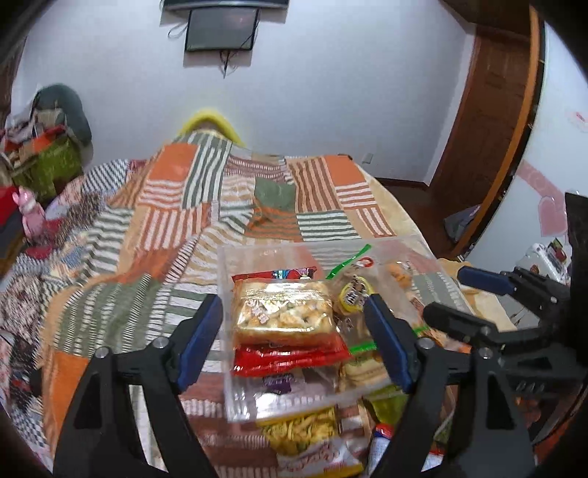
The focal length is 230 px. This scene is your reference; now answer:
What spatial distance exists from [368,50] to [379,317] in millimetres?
1748

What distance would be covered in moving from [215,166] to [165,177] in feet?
0.487

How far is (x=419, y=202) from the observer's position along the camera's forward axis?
1901 mm

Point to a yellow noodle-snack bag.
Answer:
(304, 433)

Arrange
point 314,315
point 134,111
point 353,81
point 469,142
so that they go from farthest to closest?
point 469,142
point 353,81
point 134,111
point 314,315

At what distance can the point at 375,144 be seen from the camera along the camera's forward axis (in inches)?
66.64

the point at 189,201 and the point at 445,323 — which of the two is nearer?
the point at 445,323

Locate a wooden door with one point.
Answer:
(484, 121)

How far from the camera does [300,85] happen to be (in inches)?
48.49

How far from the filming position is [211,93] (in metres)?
1.113

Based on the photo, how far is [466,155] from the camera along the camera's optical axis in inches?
59.49

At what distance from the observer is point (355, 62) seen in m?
1.167

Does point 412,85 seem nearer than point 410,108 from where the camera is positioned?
Yes

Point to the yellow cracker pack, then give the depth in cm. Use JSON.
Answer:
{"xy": [283, 316], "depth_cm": 15.4}

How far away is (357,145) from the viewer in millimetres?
1662

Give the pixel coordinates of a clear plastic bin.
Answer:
(235, 400)

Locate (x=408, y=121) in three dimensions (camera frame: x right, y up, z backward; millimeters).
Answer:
(970, 1000, -1577)

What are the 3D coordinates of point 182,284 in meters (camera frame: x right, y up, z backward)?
(-0.142, -0.058, -0.255)

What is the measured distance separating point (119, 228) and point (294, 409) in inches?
19.39

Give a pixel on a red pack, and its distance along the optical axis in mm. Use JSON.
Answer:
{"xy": [290, 359], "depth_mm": 152}

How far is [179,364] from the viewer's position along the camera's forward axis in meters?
0.060

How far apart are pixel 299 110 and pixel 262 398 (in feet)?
5.109
